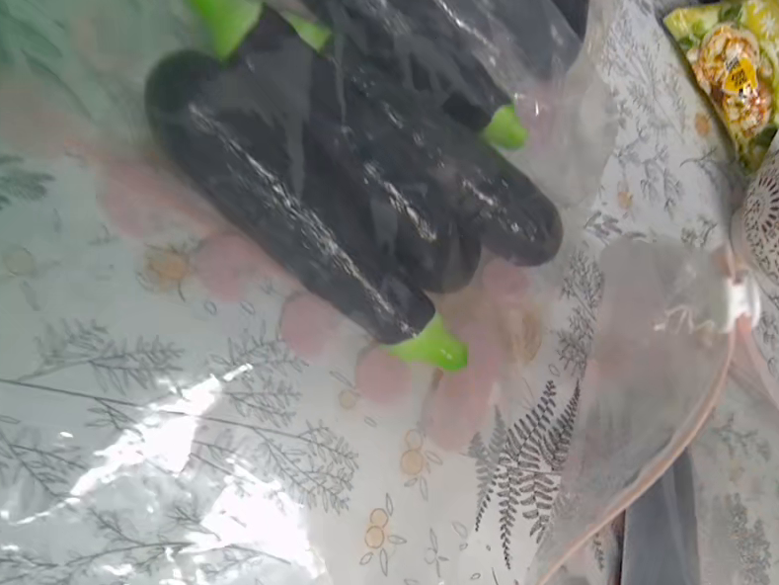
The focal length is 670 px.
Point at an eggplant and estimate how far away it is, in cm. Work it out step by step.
Location: (269, 182)
Edges: (267, 253), (344, 183)
Apparent size = √((344 − 267)² + (253 − 183)²) = 104 px
True size ≈ 4.0 cm
Depth = focal length × true size ÷ apparent size = 670 × 4.0 ÷ 104 = 25.8 cm
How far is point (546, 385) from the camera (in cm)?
37.7
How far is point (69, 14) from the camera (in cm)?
24.9
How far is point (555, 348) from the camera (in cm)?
38.7
